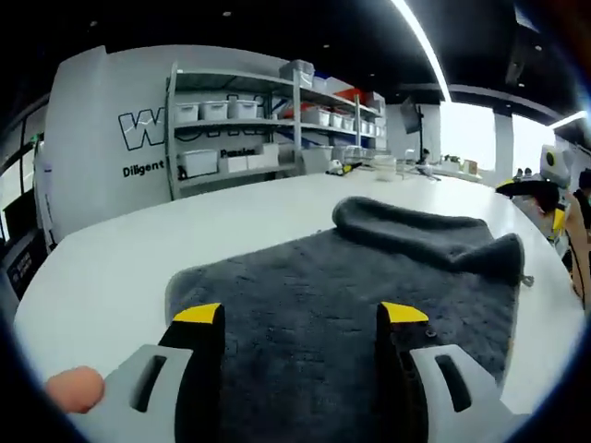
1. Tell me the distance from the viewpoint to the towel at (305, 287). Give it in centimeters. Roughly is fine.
Roughly 19 centimeters from the viewpoint.
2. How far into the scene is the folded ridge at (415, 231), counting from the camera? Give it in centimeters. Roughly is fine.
Depth: 28 centimeters.
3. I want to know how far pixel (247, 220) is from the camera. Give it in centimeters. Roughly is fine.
41 centimeters.
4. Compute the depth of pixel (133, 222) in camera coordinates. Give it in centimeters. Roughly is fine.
Somewhere near 42 centimeters.
